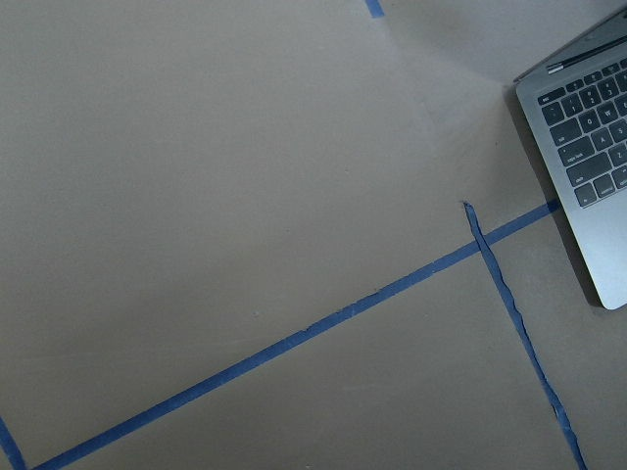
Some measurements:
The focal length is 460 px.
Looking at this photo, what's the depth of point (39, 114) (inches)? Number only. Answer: 13.5
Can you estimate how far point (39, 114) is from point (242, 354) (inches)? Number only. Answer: 9.5
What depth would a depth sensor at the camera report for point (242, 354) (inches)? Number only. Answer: 14.3
